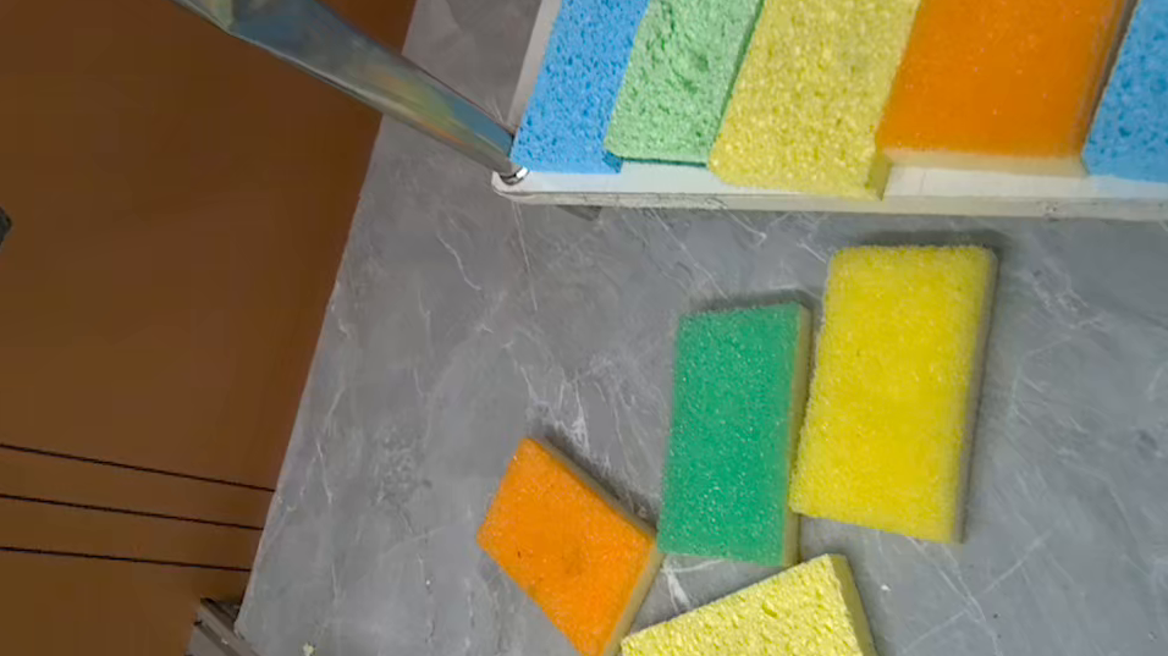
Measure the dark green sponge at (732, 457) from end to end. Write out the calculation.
True size ≈ 11.4 cm
Endpoints: (727, 558), (741, 308)
Size in the image = √((741 - 727)² + (558 - 308)²) = 250 px
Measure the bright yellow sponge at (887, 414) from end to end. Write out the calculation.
True size ≈ 11.4 cm
Endpoints: (873, 527), (910, 247)
Size in the image = √((910 - 873)² + (527 - 247)²) = 282 px
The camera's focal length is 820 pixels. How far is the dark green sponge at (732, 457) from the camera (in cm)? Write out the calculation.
Depth = focal length × true size / size in the image = 820 × 11.4 / 250 = 37.4 cm
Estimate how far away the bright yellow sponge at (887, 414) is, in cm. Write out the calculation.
Depth = focal length × true size / size in the image = 820 × 11.4 / 282 = 33.1 cm
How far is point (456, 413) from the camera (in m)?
0.57
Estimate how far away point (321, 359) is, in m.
0.72
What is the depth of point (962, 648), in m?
0.33
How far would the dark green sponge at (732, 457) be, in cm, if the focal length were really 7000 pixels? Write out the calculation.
Depth = focal length × true size / size in the image = 7000 × 11.4 / 250 = 319.2 cm
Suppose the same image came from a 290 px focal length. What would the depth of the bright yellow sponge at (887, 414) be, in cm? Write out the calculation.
Depth = focal length × true size / size in the image = 290 × 11.4 / 282 = 11.7 cm
